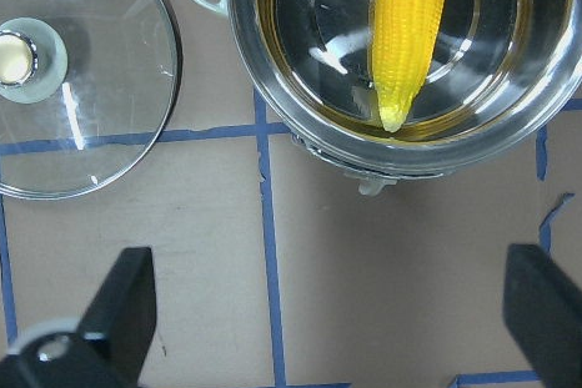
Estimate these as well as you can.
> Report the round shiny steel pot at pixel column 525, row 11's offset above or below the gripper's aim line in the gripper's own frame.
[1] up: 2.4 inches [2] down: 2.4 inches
1
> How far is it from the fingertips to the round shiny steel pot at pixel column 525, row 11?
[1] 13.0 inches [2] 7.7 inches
1
